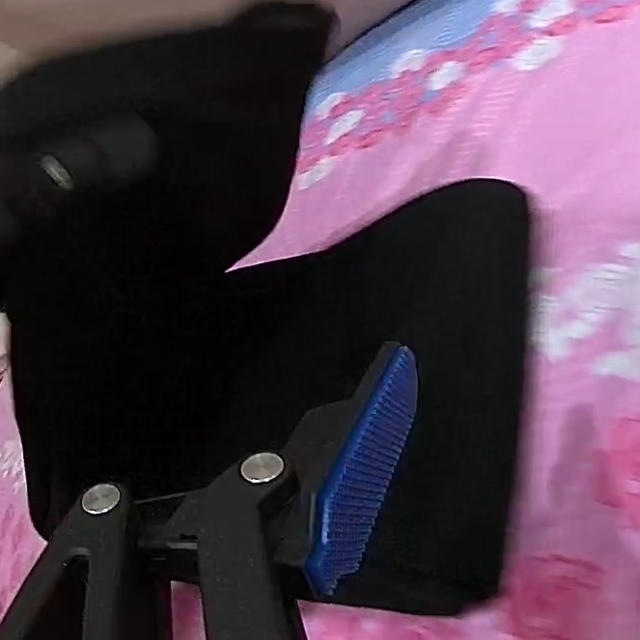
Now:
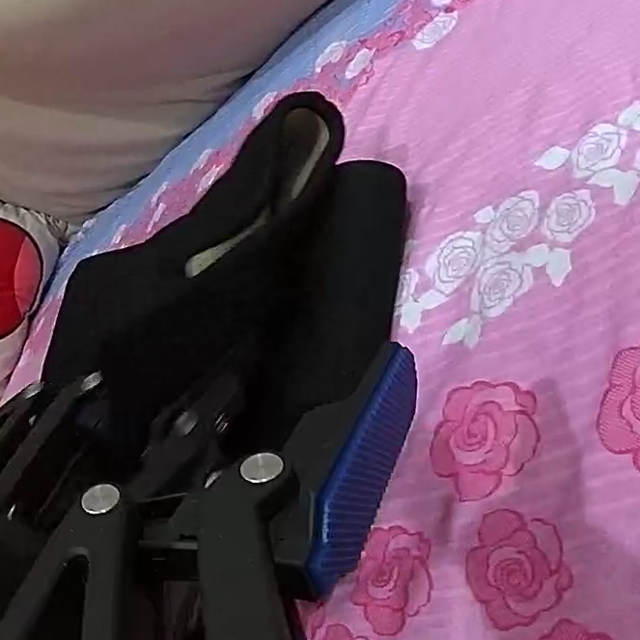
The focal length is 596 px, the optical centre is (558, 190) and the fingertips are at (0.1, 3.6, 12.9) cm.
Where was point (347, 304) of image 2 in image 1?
[457, 319]
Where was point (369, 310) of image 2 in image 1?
[491, 329]
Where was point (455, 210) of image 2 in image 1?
[595, 242]
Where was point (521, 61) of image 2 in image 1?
out of view
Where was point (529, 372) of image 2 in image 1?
out of view
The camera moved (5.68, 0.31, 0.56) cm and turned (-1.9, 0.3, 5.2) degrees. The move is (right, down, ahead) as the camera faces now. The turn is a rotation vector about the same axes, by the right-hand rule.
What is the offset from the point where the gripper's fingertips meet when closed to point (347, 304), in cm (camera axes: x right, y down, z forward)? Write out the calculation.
Same point in image 1: (457, 319)
Lens distortion: too large to triangulate
Estimated depth ≈ 20.0 cm
Right of the camera ≈ -7.5 cm
Down from the camera ≈ 4.1 cm
Offset = (right, down, depth) − fingertips = (-7.5, 4.1, 20.0) − (0.1, 3.6, 12.9) = (-7.6, 0.5, 7.1) cm
Would the fingertips close on that exact spot? no
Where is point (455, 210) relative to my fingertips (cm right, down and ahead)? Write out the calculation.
Same point in image 1: (595, 242)
Lens distortion: small
Without the rotation = (595, 242) rotated by (1.9, -0.3, -5.2) degrees = (595, 219)
Disparity in x = 595 − 455 = 140 px
Pixels from centre = 595 − 558 = 37 px
Depth = (focal length × move right − pixels from centre × move ahead) / disparity = (596 × 5.68 − 37 × 0.56) / 140 = (3385.28 − 20.72) / 140 = 3364.56 / 140 = 24.0 cm
Right of the camera = (x − centre x) × depth / focal length = (455 − 558) × 24.0 / 596 = -4.1 cm
Down from the camera = (y − centre y) × depth / focal length = (210 − 190) × 24.0 / 596 = 0.8 cm
Offset = (right, down, depth) − fingertips = (-4.1, 0.8, 24.0) − (0.1, 3.6, 12.9) = (-4.2, -2.8, 11.1) cm
Would the fingertips close on that exact spot? no
